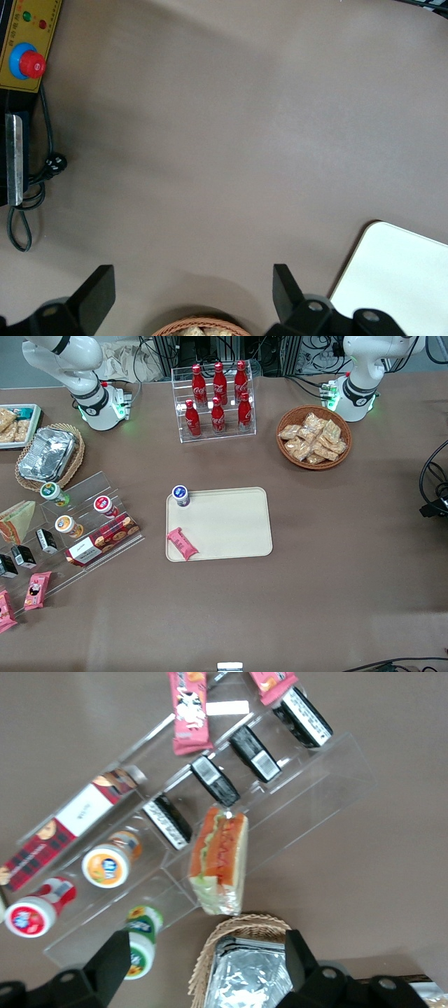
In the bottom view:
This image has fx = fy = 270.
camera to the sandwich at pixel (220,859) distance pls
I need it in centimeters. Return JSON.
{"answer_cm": 26.8}
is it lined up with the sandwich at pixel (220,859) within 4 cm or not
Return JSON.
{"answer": true}
